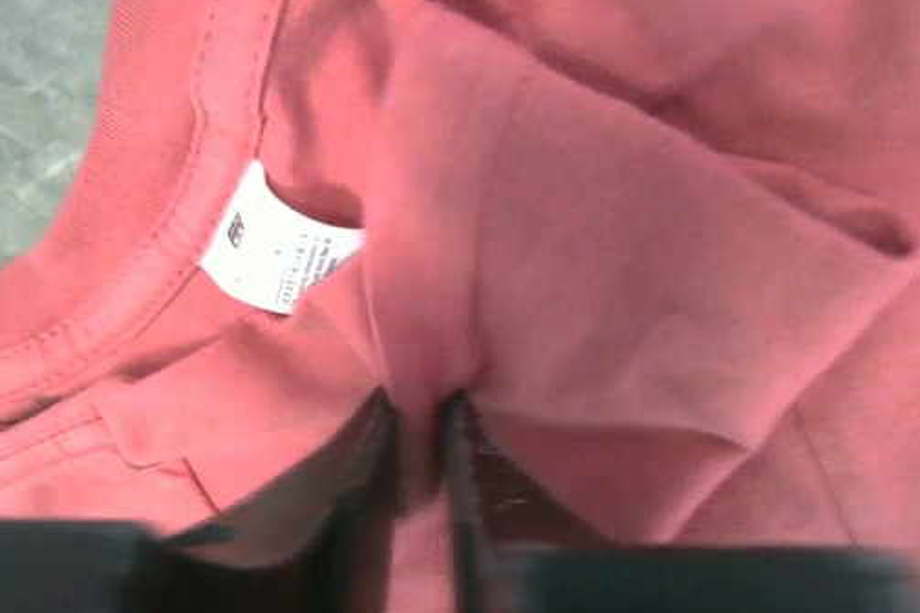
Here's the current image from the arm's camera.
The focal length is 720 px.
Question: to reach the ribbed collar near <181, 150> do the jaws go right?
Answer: no

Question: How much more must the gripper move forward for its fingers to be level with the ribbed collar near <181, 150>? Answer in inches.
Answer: 1.0 in

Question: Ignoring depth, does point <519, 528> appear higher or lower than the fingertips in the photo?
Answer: lower

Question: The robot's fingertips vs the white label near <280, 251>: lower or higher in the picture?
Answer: lower

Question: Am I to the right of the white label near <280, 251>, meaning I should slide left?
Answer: yes

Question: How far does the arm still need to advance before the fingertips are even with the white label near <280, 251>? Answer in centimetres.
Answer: 1.3 cm

